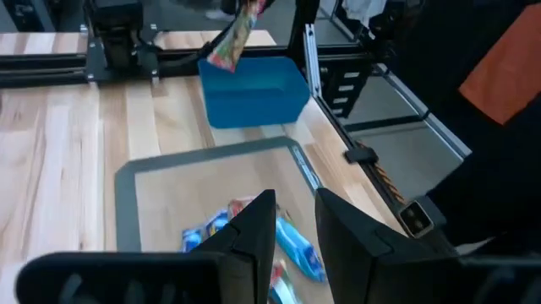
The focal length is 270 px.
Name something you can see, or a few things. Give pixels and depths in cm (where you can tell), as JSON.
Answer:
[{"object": "tray", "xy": [253, 92]}, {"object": "blue bar", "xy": [297, 249], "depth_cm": 34.0}]

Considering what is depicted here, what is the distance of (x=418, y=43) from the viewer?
211.7 cm

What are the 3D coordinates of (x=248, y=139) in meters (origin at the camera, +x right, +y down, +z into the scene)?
(-0.043, -0.026, 0.480)

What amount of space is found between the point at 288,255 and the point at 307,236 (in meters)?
0.043

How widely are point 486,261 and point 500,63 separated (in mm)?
2097

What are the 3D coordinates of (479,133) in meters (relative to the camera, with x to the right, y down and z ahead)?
(1.359, -0.142, 1.777)

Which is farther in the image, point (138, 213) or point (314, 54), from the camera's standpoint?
point (314, 54)

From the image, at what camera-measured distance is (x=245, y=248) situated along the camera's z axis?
0.061m

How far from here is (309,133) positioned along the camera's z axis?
0.517 m

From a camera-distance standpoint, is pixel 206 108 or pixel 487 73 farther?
pixel 487 73

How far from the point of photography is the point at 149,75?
518 mm

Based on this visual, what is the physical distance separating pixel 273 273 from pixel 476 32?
2100 millimetres

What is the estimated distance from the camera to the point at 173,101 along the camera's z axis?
20.16 inches

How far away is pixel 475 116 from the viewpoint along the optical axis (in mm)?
1787

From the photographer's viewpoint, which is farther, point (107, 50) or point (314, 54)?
point (314, 54)

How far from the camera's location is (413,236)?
1.287 feet

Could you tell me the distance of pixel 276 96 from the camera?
1.530 ft

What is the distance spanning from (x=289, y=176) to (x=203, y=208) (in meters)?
0.143
